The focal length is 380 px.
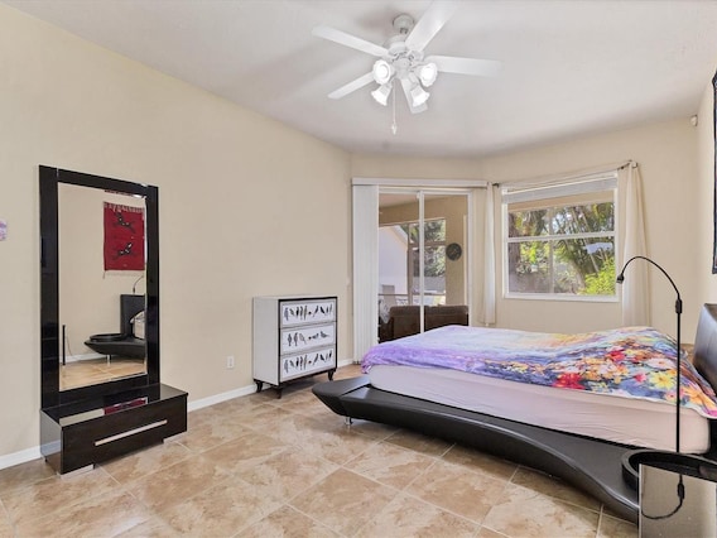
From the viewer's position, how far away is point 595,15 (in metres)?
2.36

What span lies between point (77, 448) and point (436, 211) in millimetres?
4582

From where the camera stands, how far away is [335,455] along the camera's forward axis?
2.46m

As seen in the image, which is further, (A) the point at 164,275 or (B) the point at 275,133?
(B) the point at 275,133

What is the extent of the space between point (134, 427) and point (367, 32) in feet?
9.85

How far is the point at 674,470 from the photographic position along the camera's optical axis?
163 centimetres

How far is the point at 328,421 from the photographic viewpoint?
3042mm

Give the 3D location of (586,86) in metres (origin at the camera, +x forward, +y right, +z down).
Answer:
(3.26, 1.98, -1.58)

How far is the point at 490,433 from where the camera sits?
218cm

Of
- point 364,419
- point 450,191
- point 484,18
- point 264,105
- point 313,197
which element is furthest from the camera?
point 450,191

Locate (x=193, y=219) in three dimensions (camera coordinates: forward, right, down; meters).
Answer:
(3.34, -1.45, -0.44)

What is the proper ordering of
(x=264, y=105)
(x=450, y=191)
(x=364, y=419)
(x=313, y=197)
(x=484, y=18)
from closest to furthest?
1. (x=484, y=18)
2. (x=364, y=419)
3. (x=264, y=105)
4. (x=313, y=197)
5. (x=450, y=191)

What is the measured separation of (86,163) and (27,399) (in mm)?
1614

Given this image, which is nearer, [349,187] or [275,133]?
[275,133]

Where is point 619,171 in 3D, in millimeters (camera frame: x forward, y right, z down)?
(4261, 2967, -1112)

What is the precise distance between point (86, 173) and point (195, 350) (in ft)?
5.28

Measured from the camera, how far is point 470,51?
2722mm

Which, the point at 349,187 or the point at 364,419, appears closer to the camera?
the point at 364,419

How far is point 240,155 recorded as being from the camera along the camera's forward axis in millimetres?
3716

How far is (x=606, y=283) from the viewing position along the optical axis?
4.50 metres

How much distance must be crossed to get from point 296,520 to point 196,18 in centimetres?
297

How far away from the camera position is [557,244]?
4.89 m

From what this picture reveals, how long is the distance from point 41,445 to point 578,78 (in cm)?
478
